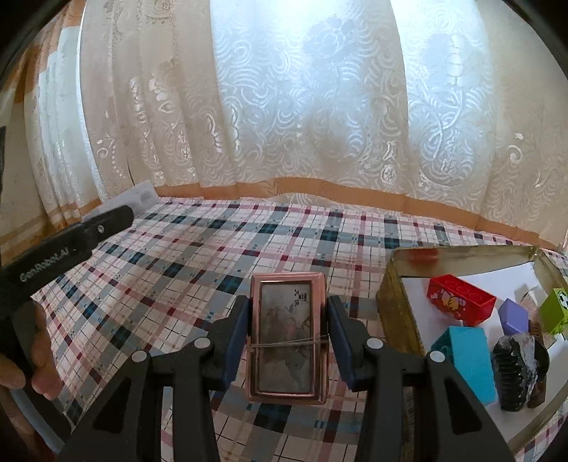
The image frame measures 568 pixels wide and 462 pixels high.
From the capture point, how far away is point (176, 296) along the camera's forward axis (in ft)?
0.676

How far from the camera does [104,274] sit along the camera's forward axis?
235 mm

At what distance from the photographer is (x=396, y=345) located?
0.434ft

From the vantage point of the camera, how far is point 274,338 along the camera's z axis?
4.09 inches

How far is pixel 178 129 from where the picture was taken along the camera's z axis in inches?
12.89

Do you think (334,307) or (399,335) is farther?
(399,335)

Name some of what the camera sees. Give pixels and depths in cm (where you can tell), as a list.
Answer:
- teal block (469, 359)
- pale box (137, 197): 15.4 cm
- copper-framed rectangular case (286, 338): 10.3 cm
- open gold tin box (391, 302): 15.3 cm
- red block (462, 299): 12.6 cm
- green block (556, 309)

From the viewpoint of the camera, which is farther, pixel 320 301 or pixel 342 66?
pixel 342 66

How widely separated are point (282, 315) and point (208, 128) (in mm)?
325

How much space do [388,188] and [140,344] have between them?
0.372 m

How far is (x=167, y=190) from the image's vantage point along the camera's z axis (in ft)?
1.390

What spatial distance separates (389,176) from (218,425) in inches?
13.82

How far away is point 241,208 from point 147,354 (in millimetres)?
310

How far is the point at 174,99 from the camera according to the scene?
11.35 inches

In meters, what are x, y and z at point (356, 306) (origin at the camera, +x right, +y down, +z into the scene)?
(0.066, 0.057, 0.190)

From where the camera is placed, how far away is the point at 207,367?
67 millimetres

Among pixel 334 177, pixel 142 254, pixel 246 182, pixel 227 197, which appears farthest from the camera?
pixel 227 197

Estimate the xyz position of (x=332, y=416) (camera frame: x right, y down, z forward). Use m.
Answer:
(0.031, 0.117, 0.113)
